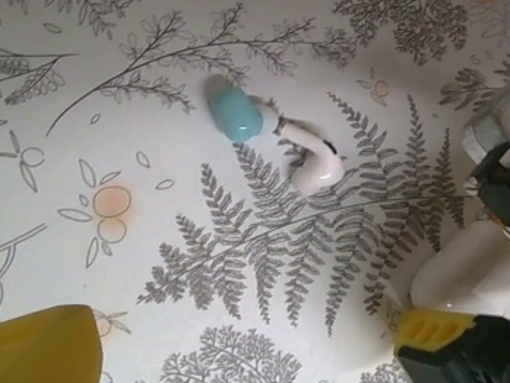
Q: If you reflected this image in a mirror held along its side edge, would the reflection show the white earbud at (314, 162) to the right or left of the small teal-blue earbud at (234, 111)?
A: left
Q: Sliding the small teal-blue earbud at (234, 111) away from the white earbud at (314, 162)? Push it right or left, as the camera sees it?
A: left
